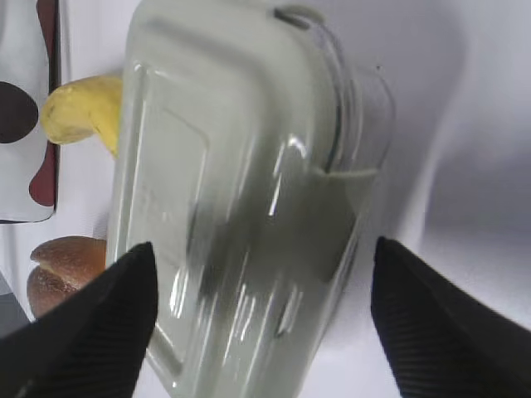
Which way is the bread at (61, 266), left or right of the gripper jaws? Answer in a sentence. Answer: The lateral correction needed for the bread at (61, 266) is to the left.
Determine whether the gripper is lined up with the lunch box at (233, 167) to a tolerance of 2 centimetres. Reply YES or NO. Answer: NO
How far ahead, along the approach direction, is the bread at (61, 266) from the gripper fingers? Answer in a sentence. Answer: The approach depth from the fingertips to the bread at (61, 266) is about 0.128 metres.
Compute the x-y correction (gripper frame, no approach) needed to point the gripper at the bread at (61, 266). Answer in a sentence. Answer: The alignment correction needed for the bread at (61, 266) in the gripper frame is 0.131 metres to the left and 0.089 metres down.
